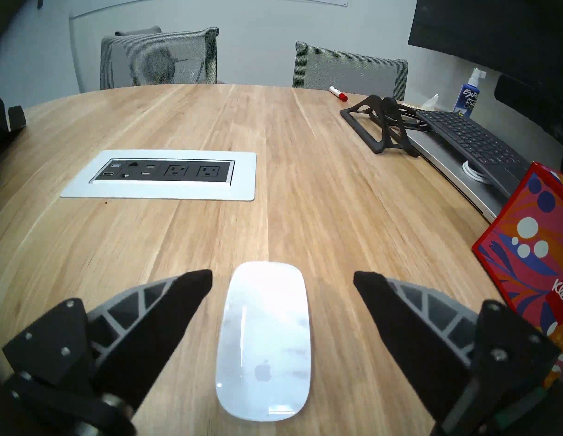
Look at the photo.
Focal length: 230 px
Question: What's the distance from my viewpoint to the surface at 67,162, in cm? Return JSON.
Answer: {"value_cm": 29}

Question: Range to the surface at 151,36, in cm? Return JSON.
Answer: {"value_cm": 65}

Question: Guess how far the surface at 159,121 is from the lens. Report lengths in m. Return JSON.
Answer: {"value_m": 0.42}

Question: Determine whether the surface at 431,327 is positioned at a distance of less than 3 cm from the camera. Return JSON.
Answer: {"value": false}

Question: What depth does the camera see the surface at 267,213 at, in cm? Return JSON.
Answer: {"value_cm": 25}

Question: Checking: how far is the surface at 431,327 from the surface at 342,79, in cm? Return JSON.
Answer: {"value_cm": 92}

